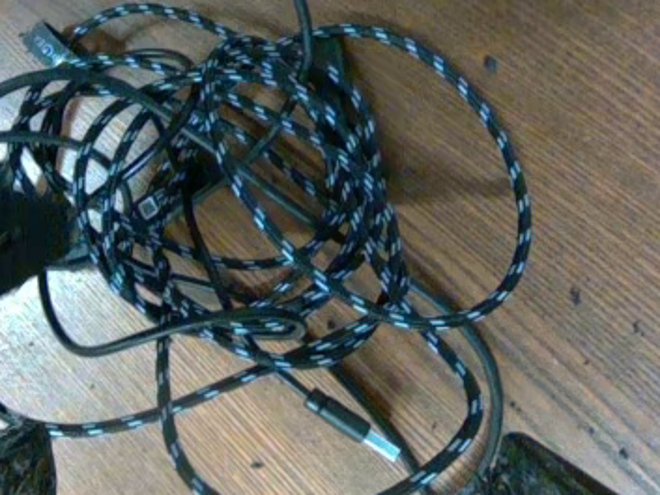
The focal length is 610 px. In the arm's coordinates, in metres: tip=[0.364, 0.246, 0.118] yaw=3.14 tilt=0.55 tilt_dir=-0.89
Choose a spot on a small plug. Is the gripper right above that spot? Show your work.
Small plug: pixel (324, 406)
Spot straight below the gripper: (411, 333)
Error right in the image ~ -0.030 m
Error up in the image ~ -0.028 m
Image right, in the arm's axes = (cos(yaw), sin(yaw)) = (cos(3.14), sin(3.14)) = (-1.000, 0.002)
Image up, in the arm's axes = (-sin(yaw), cos(yaw)) = (-0.002, -1.000)
Move = error right * image right + error up * image up = -0.030 * (-1.000, 0.002) + (-0.028) * (-0.002, -1.000) = (0.030, 0.028) m
New position = tip + move = (0.364, 0.246) + (0.030, 0.028) = (0.394, 0.274) m
Distance to move = sqrt(0.030**2 + 0.028**2) = 0.041 m
Lined up (within 0.02 m)? 0.041 >= 0.02, so no
